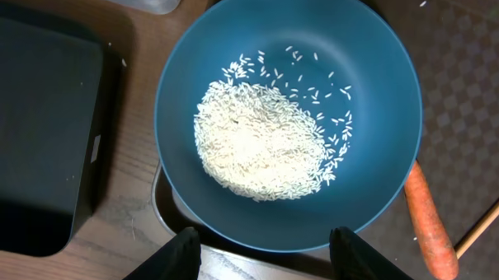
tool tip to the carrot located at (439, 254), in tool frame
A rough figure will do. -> Roughly 163 millimetres to the right, 128 millimetres down and 108 millimetres forward.
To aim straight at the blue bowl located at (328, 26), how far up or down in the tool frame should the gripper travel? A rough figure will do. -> About 64 millimetres up.
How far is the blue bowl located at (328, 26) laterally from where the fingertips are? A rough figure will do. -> For the blue bowl located at (328, 26): 51 millimetres to the right.
